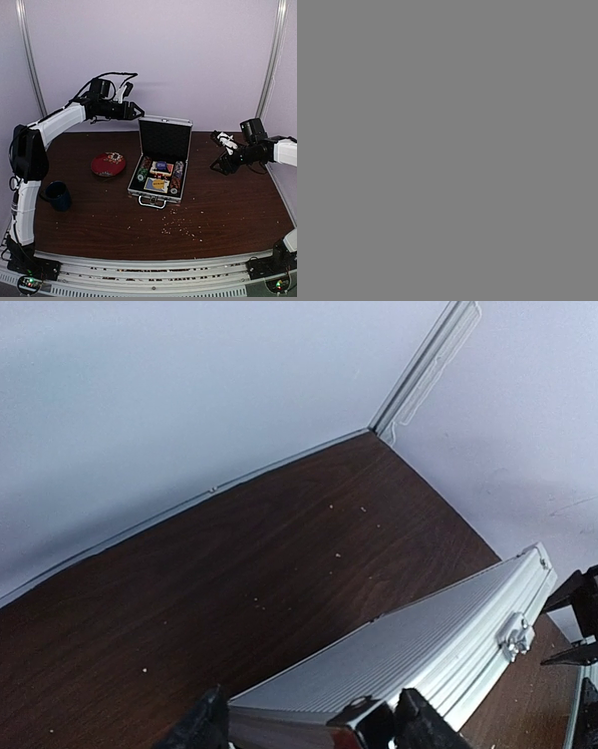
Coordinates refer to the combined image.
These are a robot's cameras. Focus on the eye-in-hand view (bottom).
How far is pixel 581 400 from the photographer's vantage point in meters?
0.433

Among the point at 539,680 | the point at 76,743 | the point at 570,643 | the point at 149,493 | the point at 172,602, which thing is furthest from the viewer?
the point at 570,643

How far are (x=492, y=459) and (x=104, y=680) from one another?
0.725 metres

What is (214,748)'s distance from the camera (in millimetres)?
77

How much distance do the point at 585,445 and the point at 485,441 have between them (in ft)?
0.679

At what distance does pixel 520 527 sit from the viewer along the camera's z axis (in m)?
0.603

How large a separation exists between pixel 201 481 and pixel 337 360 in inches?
9.53

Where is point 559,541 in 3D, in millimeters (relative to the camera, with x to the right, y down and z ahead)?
(534, 30, 552)

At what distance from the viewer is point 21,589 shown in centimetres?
26.0

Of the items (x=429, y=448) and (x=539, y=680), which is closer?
(x=539, y=680)

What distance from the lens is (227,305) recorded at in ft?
0.764

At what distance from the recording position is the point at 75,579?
29.2cm

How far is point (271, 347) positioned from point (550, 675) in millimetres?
692

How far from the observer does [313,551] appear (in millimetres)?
434

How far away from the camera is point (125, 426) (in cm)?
25.2

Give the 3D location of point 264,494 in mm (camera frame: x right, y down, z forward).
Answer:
(-47, -41, 461)

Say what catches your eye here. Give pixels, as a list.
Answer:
- lid [410,633]
